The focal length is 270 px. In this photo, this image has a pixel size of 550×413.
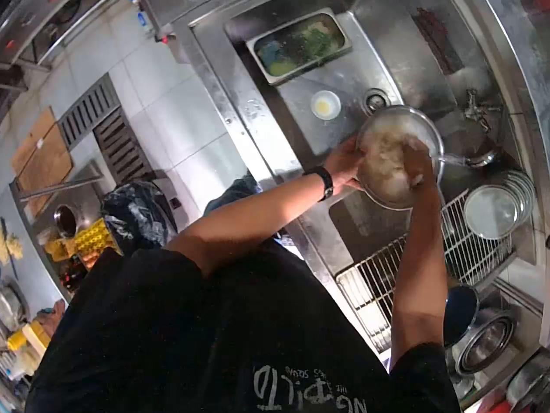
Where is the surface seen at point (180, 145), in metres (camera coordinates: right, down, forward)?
(-0.498, -0.313, 1.321)

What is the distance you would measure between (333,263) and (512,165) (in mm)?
687

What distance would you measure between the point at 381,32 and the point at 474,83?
0.371 meters

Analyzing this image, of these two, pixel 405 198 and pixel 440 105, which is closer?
pixel 405 198

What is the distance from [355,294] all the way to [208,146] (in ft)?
3.221

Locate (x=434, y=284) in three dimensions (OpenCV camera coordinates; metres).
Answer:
(0.253, 0.129, 0.364)

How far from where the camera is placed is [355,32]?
80.0cm

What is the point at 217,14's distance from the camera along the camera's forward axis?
0.528m

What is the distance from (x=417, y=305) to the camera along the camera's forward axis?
0.356 metres

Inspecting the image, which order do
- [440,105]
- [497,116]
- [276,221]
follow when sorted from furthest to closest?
[440,105], [497,116], [276,221]

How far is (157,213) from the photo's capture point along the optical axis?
1039mm

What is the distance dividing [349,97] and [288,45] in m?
0.282

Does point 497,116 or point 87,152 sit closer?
point 497,116

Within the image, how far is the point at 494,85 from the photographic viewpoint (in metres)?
0.467

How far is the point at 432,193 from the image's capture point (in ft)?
1.446

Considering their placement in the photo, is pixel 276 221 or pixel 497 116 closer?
pixel 276 221

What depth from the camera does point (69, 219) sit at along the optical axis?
45.21 inches

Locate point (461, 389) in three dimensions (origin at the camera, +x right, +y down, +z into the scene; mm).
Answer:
(883, 920, 845)

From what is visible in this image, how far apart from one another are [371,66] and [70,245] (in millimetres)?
1720

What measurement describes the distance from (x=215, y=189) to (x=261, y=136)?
0.749m

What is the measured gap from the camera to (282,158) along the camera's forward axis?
0.610 metres

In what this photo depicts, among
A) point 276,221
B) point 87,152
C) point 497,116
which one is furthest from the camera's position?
point 87,152

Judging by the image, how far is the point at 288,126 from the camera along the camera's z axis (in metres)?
0.872
